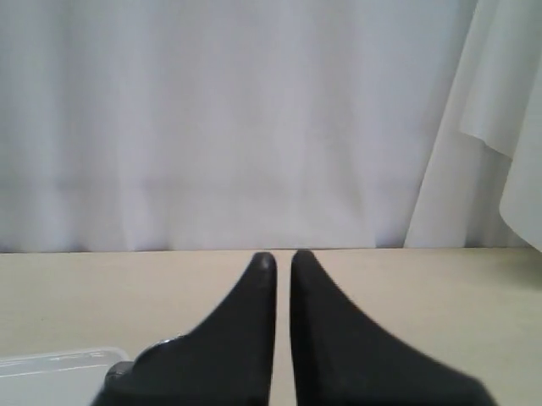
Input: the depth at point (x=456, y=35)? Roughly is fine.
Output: 59 centimetres
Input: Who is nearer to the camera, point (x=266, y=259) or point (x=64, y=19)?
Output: point (x=266, y=259)
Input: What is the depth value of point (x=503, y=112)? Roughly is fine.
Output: 59 centimetres
